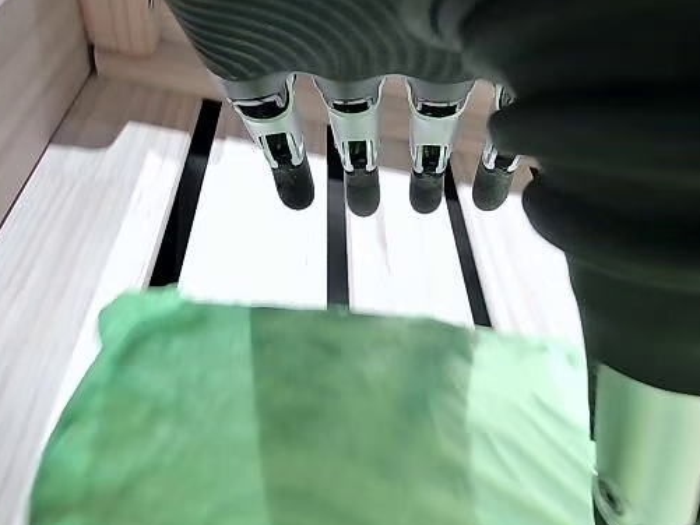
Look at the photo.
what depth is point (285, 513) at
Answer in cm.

15.3 cm

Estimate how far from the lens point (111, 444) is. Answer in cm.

15.8 cm

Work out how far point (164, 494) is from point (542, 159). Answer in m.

0.158 m

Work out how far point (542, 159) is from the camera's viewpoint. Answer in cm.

6.1 cm

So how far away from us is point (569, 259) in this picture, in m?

0.067 m

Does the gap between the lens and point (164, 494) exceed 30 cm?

no

